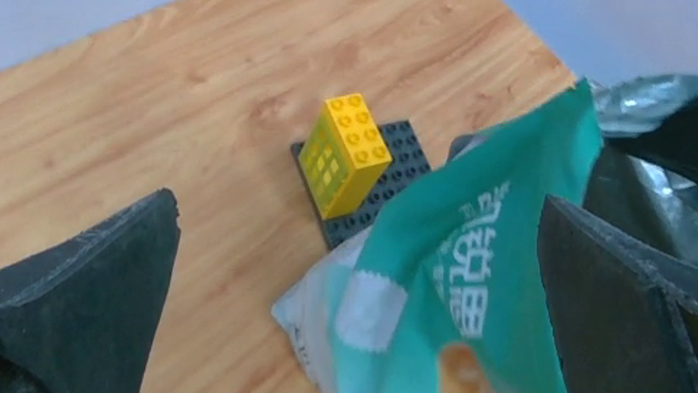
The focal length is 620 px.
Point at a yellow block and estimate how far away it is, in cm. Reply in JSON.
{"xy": [344, 154], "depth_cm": 47.7}
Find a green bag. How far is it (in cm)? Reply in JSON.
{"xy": [412, 317], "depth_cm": 26.6}
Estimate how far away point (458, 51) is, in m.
0.720
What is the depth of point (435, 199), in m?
0.256
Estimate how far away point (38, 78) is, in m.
0.535
